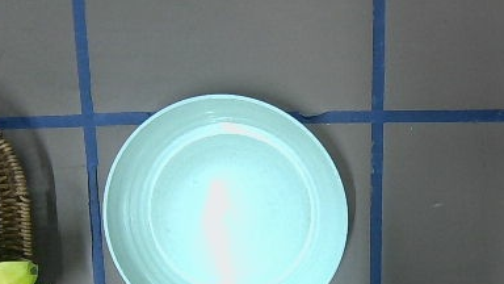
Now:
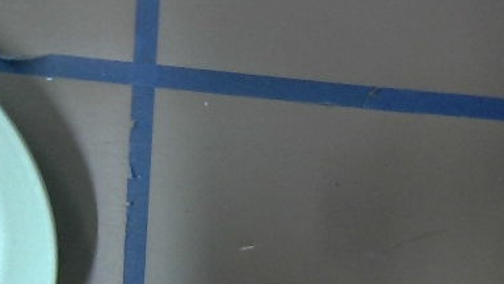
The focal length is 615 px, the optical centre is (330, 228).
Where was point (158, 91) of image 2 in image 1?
[385, 124]
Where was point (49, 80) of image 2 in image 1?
[327, 125]
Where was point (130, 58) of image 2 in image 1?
[370, 108]
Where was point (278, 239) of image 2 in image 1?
[453, 198]
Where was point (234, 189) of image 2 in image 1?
[427, 173]
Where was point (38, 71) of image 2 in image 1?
[322, 121]
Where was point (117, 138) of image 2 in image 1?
[364, 151]
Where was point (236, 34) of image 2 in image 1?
[425, 90]
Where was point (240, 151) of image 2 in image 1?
[430, 152]
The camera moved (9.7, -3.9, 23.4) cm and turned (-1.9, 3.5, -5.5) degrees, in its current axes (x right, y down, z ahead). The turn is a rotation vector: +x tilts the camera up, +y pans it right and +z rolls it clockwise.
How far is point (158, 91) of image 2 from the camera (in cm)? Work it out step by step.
In image 1: (385, 124)
Lens distortion: small
Corrected for the turn = (385, 124) rotated by (1.9, -3.5, 5.5) degrees = (358, 107)
Shift in x = 358 - 158 = 200 px
Pixels from centre = 358 - 330 = 28 px
Depth = (focal length · move right - pixels from centre · move ahead) / shift = (615 · 9.7 - 28 · 23.4) / 200 = (5965.5 - 655.2) / 200 = 5310.3 / 200 = 26.6 cm
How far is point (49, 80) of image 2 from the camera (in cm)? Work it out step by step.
In image 1: (327, 125)
Lens distortion: small
Corrected for the turn = (327, 125) rotated by (1.9, -3.5, 5.5) degrees = (300, 102)
Shift in x = 300 - 49 = 251 px
Pixels from centre = 300 - 330 = -30 px
Depth = (focal length · move right - pixels from centre · move ahead) / shift = (615 · 9.7 - (-30) · 23.4) / 251 = (5965.5 - (-702)) / 251 = 6667.5 / 251 = 26.6 cm
